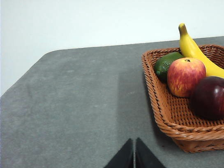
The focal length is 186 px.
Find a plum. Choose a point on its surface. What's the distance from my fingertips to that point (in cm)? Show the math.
Where the fingertips would meet: at (136, 143), depth ≈ 12.3 cm
Plum: at (212, 97), depth ≈ 26.7 cm
Forward = object depth - fingertip depth = 26.7 - 12.3 = 14.4 cm
Right of the fingertips ≈ 11.0 cm
Down from the fingertips ≈ -3.2 cm
Straight-line distance = √(forward² + right² + down²) = √(14.4² + 11.0² + (-3.2)²) = 18.4 cm
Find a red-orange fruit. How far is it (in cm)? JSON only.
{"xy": [185, 76], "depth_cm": 31.8}
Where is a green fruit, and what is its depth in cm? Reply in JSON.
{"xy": [165, 63], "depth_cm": 38.4}
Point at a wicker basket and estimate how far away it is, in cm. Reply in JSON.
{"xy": [172, 113], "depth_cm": 31.8}
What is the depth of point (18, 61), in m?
0.706
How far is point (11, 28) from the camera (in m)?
0.642
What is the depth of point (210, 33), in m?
0.713
